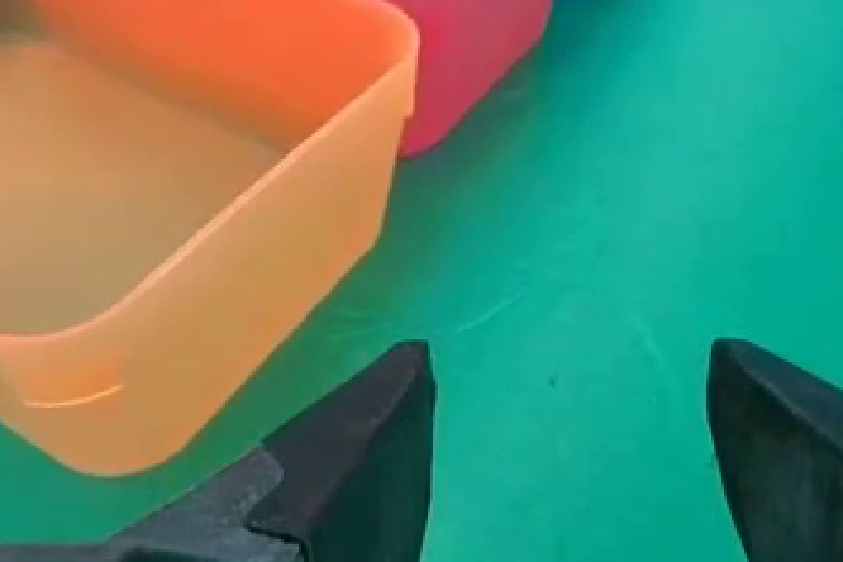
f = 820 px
the orange bin located at <62, 206> side relative to gripper (left/right): left
end effector to the orange bin located at <62, 206> axial (inches): 5.3
